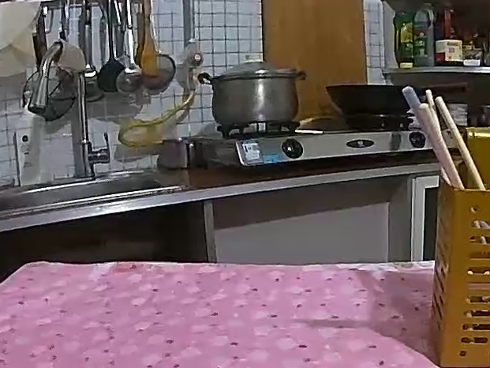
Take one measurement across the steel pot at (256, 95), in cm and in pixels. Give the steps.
Real size ≈ 24.0 cm
Edges: (211, 101), (297, 95)
Size in pixels = √((297 - 211)² + (101 - 95)²) = 86 px
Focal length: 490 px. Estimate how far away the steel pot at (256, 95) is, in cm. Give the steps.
Distance from the camera = focal length · real size / size in pixels = 490 · 24.0 / 86 = 136.7 cm
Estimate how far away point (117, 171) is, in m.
1.401
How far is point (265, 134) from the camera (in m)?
1.296
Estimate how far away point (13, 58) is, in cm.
112.2
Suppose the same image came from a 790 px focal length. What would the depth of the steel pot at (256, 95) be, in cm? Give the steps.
Distance from the camera = focal length · real size / size in pixels = 790 · 24.0 / 86 = 220.5 cm
